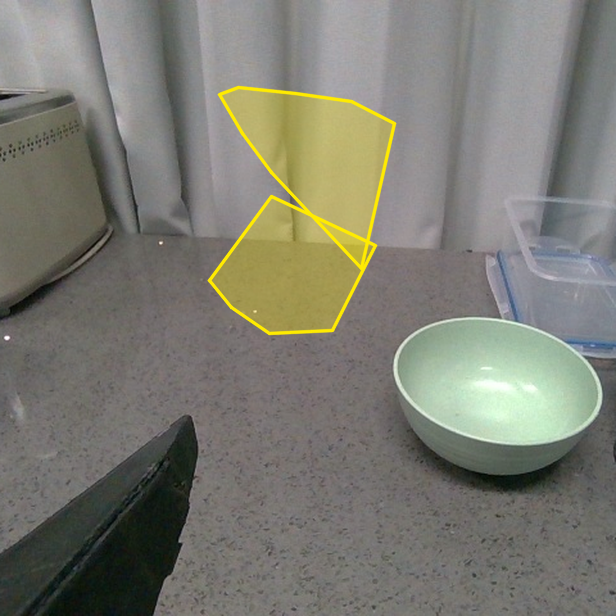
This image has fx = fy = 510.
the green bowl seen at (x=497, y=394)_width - 13 cm
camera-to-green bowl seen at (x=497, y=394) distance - 40 cm
